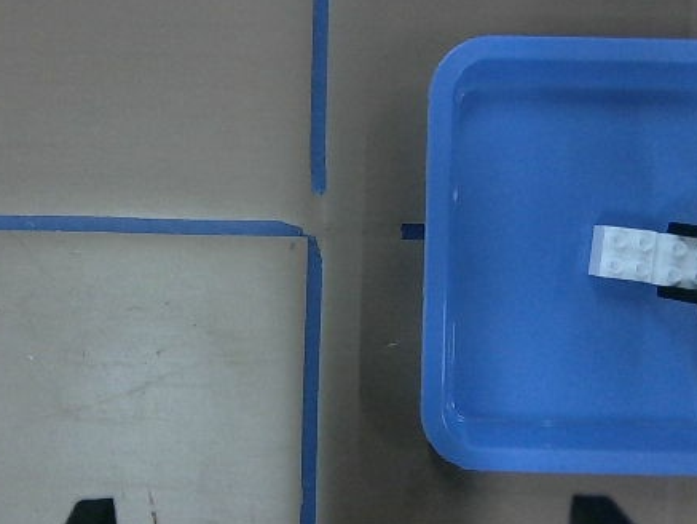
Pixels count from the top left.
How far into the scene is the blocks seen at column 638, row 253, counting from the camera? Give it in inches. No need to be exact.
about 19 inches

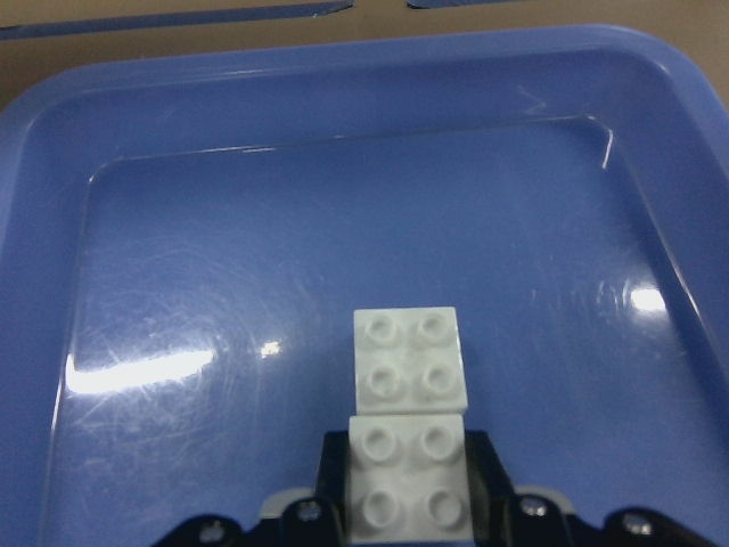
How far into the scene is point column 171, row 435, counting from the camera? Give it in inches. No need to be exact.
about 7 inches

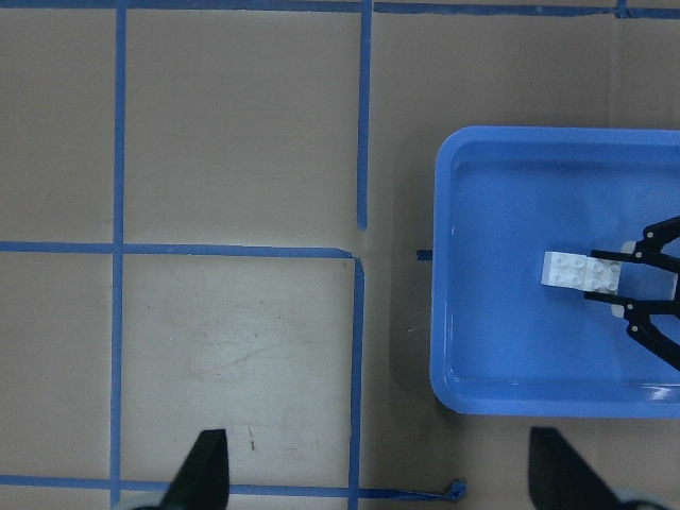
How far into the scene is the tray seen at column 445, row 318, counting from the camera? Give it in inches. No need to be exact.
about 18 inches

